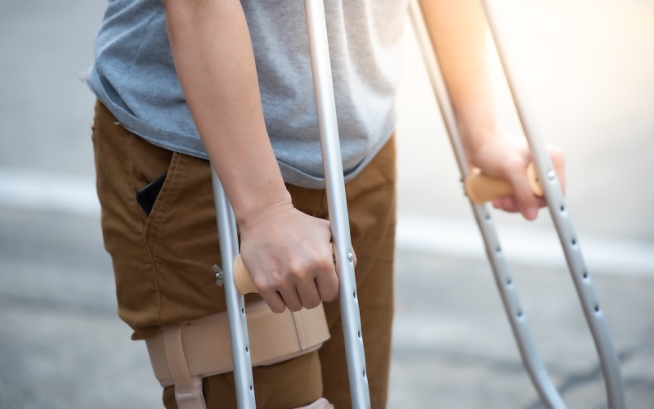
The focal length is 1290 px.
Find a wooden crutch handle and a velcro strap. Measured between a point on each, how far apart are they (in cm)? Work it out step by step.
Wooden crutch handle: pixel (246, 276), depth ~ 127.8 cm
Velcro strap: pixel (217, 347), depth ~ 138.3 cm
Difference across the image ~ 8.9 cm
Depth difference = 138.3 - 127.8 = 10.5 cm
Straight-line distance = sqrt(difference across the image**2 + depth difference**2) = sqrt(8.9**2 + 10.5**2) = 13.8 cm
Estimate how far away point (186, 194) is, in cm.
136.6
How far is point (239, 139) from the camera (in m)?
1.24
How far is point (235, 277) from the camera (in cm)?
128.7
